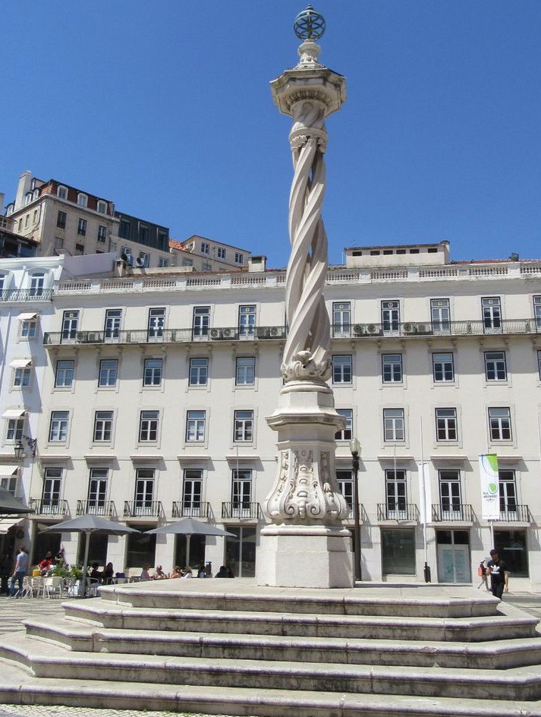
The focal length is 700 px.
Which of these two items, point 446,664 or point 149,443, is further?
point 149,443

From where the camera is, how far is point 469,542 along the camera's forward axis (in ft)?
101

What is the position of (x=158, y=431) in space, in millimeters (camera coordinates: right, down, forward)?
(-5564, 3650, 34852)

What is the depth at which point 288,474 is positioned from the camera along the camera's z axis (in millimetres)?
9725

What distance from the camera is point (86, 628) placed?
25.1 feet

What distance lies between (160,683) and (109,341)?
31444mm

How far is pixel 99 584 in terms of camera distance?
2105 centimetres

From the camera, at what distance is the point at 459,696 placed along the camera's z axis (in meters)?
5.95

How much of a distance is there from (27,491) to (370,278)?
2040 centimetres

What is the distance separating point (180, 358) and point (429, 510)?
1482cm

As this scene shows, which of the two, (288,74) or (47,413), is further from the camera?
(47,413)

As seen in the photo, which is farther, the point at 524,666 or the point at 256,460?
the point at 256,460

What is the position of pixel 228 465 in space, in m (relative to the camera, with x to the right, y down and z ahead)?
(-2.02, 5.19, 33.77)

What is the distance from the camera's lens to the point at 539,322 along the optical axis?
3325cm

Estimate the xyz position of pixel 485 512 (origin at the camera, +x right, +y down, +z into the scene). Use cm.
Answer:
(732, 524, 2384)

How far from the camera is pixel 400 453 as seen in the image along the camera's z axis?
3256 centimetres

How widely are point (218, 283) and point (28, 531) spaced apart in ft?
51.4

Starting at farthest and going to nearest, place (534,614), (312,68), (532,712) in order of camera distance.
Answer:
1. (534,614)
2. (312,68)
3. (532,712)

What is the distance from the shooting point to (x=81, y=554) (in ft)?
110

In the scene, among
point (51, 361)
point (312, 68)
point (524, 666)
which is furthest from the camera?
point (51, 361)

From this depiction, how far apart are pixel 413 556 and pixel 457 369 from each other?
894cm

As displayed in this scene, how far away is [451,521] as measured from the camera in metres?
31.0

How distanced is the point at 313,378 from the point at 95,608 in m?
4.33
